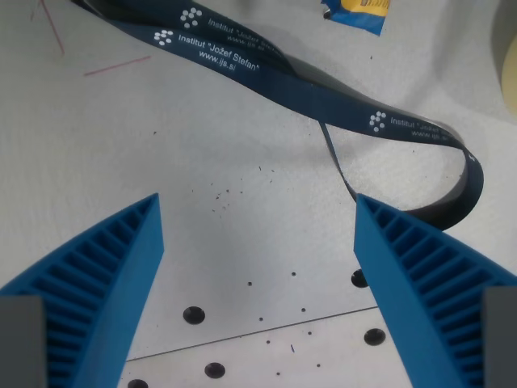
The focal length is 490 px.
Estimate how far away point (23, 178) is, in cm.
34.8
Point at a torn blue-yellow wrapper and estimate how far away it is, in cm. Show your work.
Pixel: (355, 12)
Edge pixels: (325, 17), (384, 17)
Size in pixels = 384 − 325 = 59 px
True size ≈ 3.6 cm
Distance from the camera = focal length × true size / size in pixels = 490 × 3.6 / 59 = 29.9 cm
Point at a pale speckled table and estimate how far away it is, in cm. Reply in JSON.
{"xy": [242, 242], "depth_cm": 37.6}
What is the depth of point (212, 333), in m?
0.414
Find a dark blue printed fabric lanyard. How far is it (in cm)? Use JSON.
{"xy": [323, 85], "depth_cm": 32.4}
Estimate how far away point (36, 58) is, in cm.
31.3
